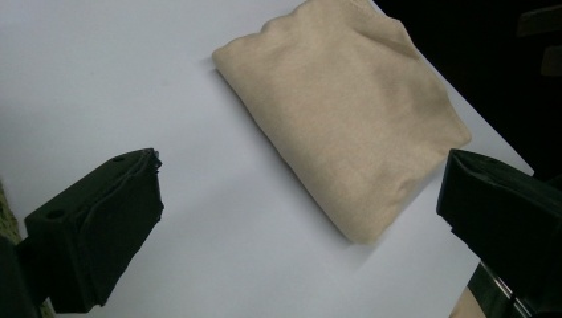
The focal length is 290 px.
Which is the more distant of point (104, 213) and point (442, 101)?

point (442, 101)

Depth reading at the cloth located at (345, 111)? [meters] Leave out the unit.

0.293

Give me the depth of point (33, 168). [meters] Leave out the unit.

0.213

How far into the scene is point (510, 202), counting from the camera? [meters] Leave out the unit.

0.068

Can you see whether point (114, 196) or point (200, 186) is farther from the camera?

point (200, 186)

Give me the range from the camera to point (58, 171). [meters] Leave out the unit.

0.218

